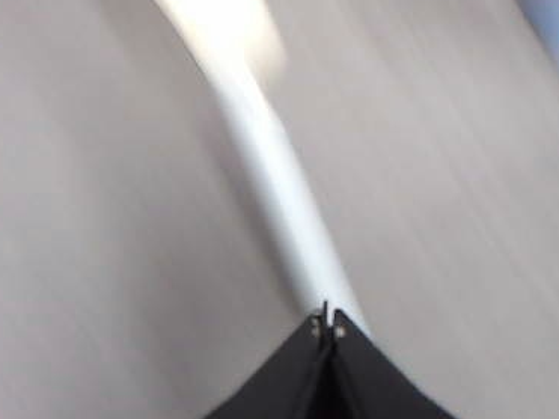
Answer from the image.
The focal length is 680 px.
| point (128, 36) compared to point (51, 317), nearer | point (51, 317) |
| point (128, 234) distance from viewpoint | 369 millimeters |
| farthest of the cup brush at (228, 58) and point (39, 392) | the cup brush at (228, 58) |
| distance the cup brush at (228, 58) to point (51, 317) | 169 millimeters |
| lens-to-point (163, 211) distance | 375 millimeters |
